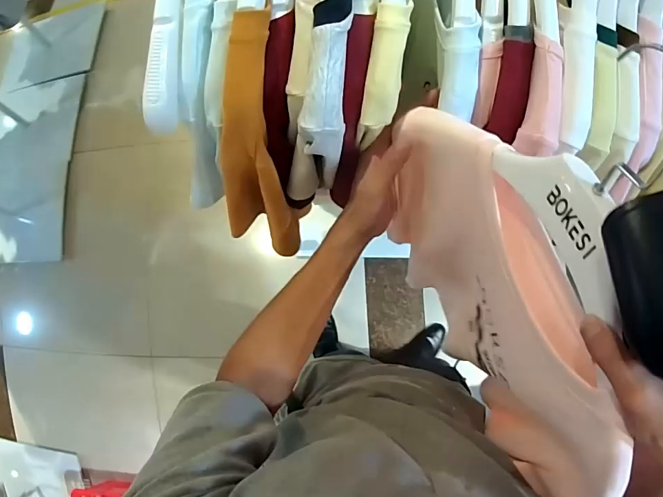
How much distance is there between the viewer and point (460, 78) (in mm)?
336

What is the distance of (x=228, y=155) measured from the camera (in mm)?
361

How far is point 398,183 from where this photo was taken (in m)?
0.436

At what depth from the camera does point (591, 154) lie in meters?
0.343

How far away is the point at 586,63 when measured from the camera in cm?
30.4

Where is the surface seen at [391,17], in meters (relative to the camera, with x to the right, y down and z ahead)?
(0.044, -0.190, 0.309)

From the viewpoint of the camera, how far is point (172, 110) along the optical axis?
0.338m

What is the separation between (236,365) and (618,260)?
0.360m

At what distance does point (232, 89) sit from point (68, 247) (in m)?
1.653

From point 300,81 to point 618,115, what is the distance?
0.981ft

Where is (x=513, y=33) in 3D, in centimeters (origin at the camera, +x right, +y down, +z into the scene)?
(15.5, -18.9, 31.0)

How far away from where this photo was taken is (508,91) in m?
0.335

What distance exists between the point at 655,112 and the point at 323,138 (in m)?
0.334

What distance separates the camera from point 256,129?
0.339 m

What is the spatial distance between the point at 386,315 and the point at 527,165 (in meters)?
1.323

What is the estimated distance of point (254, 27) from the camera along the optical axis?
0.302 m

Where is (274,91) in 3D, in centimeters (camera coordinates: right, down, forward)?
(-5.2, -13.6, 35.0)

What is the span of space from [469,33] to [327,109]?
142 mm
